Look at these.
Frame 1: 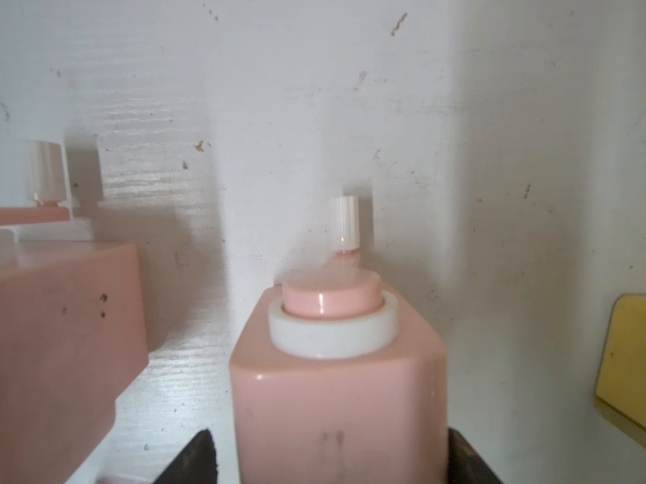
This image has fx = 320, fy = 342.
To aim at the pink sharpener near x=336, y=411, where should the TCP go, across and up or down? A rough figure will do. 0 cm right and 3 cm up
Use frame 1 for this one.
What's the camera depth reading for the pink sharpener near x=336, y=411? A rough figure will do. 7 cm
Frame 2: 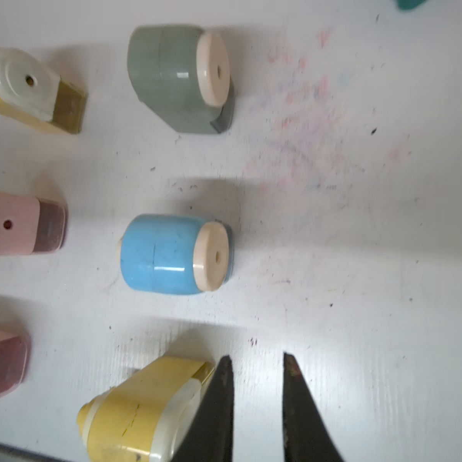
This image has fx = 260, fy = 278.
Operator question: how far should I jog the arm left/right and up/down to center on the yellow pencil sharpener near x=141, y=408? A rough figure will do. 8 cm left and 10 cm down
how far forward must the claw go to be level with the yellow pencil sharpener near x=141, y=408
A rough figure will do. 4 cm
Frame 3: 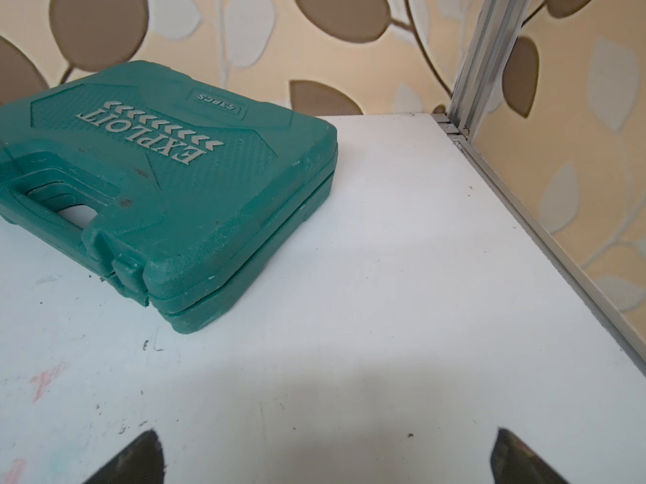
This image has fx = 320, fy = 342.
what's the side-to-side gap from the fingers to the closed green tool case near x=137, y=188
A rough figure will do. 11 cm left
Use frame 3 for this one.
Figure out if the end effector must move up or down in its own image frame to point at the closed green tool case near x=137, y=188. Up
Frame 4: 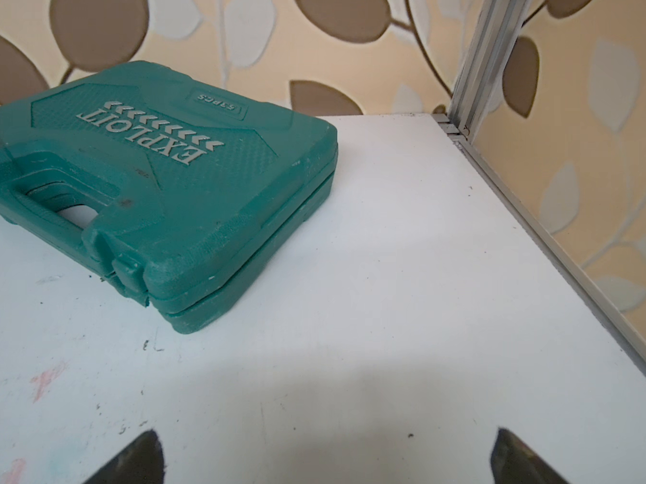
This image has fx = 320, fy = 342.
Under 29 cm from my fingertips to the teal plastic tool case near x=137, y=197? Yes
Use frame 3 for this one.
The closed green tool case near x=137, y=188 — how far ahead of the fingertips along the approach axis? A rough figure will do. 13 cm
